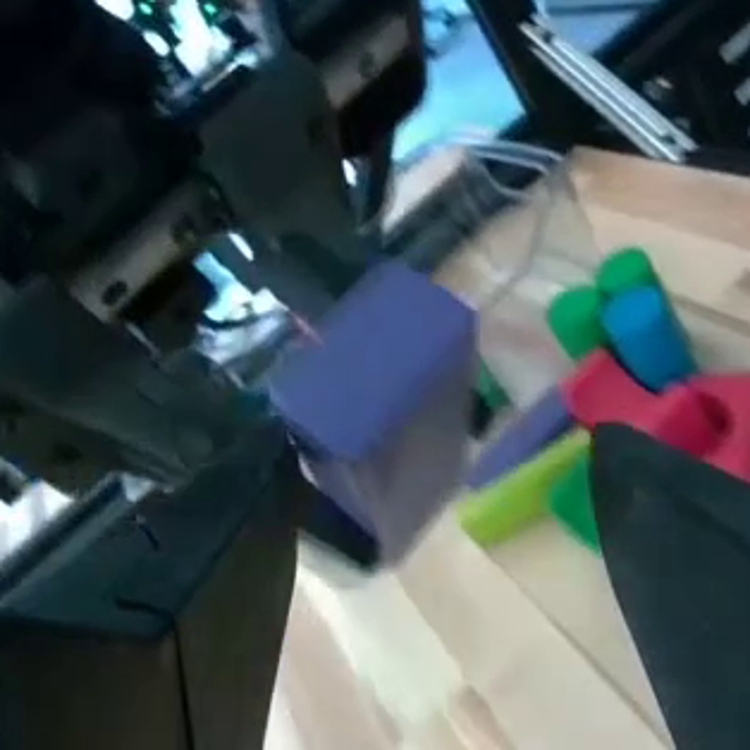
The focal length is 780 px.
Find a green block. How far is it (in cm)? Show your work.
Location: (574, 309)
Edge pixels: (574, 287), (578, 356)
Span in pixels = √((578 − 574)² + (356 − 287)²) = 69 px
Real span ≈ 3.5 cm
Depth = focal length × real span / span in pixels = 780 × 3.5 / 69 = 39.6 cm
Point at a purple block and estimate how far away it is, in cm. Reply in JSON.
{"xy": [369, 388], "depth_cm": 7.8}
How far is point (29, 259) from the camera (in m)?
0.151
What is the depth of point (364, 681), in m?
0.368
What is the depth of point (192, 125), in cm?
15.9
